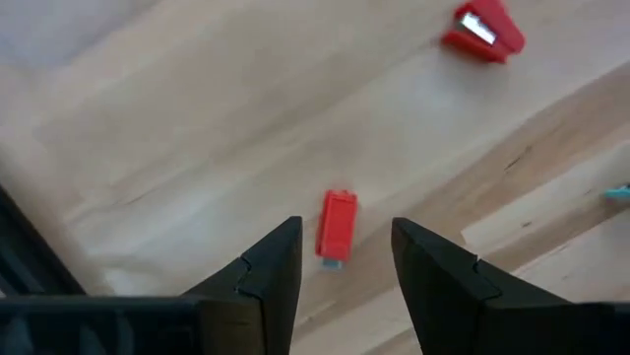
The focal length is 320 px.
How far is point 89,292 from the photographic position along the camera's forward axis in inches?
7.60

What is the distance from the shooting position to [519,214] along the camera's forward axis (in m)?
0.20

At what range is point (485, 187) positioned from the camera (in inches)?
7.88

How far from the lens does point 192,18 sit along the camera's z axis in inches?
6.72

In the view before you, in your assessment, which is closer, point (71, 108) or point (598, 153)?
point (71, 108)

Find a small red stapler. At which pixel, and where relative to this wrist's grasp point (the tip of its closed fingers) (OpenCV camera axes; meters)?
[336, 227], offset (0.000, 0.007, 0.069)

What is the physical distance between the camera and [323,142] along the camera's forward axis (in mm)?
188

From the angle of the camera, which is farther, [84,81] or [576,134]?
[576,134]

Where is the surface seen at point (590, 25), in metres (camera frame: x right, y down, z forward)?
(0.162, -0.092, 0.187)

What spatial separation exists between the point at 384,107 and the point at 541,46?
101mm

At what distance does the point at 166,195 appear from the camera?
186 mm

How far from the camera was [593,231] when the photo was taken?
0.21m

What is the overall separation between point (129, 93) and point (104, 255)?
0.10 metres

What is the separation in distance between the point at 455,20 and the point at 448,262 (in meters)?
0.16

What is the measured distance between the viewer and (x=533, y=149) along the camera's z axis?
19.8cm

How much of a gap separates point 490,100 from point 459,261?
0.15 metres

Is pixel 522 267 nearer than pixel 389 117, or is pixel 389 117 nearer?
pixel 389 117

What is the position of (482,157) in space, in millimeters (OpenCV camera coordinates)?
(102, -14, 197)
